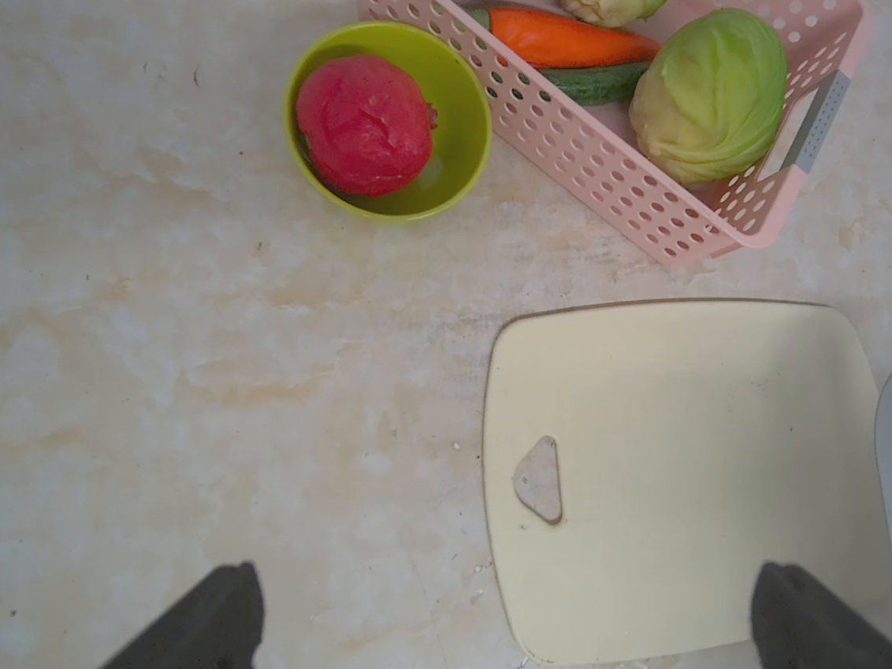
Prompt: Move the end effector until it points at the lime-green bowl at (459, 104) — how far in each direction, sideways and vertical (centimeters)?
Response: Left by 1.8 centimeters and up by 3.0 centimeters.

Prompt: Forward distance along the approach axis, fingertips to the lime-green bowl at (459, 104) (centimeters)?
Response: 26.1 centimeters.

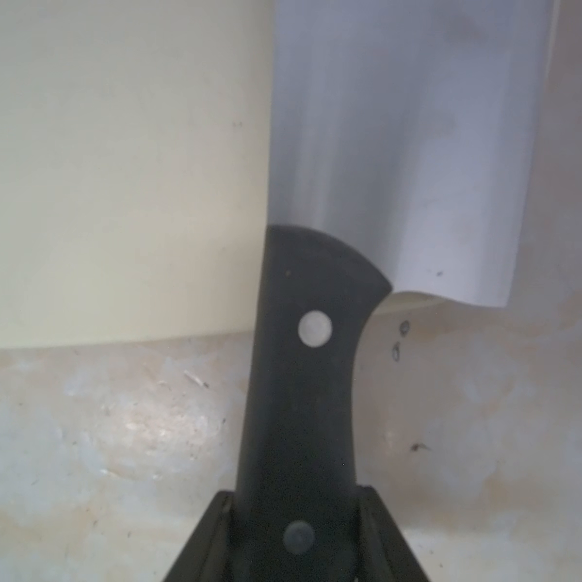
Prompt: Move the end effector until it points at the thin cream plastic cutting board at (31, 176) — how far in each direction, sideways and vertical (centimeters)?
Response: Left by 7.1 centimeters and up by 7.7 centimeters.

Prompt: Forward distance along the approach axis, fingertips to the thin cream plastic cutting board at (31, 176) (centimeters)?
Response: 2.9 centimeters.

